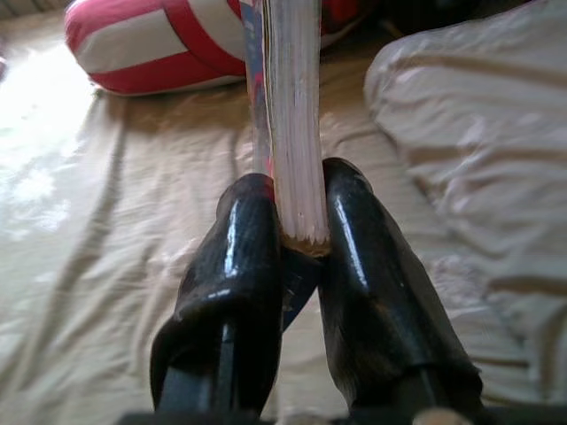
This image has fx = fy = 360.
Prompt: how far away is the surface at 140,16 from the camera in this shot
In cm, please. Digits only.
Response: 62.7

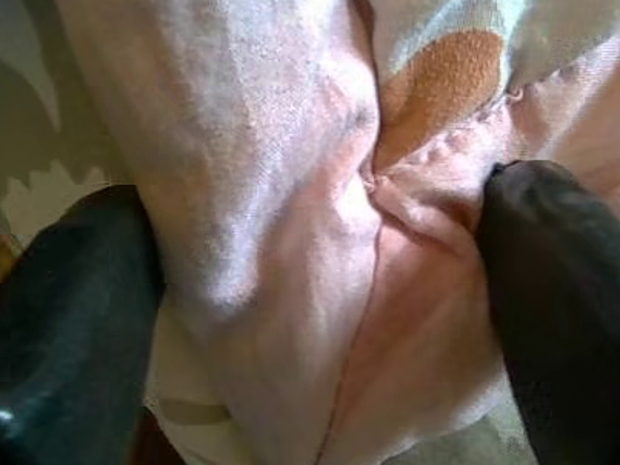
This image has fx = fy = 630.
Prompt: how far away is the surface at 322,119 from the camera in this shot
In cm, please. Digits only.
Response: 8.2

